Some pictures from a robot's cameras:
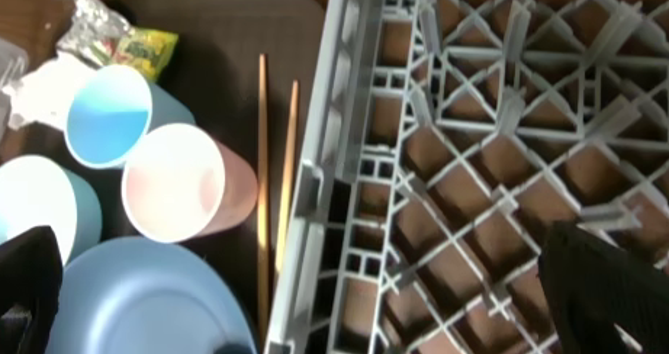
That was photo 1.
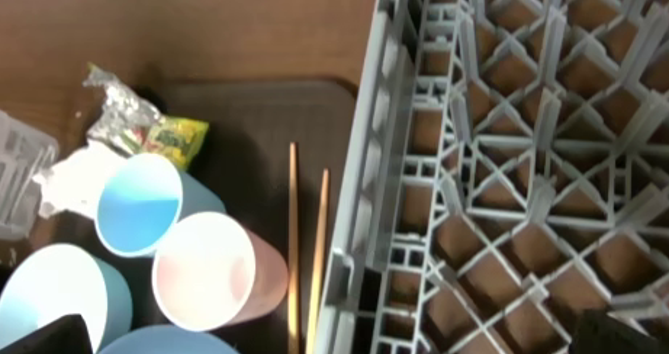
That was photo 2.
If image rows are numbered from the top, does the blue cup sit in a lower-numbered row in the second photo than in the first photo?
No.
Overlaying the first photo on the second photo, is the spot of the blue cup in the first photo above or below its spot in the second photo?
Above.
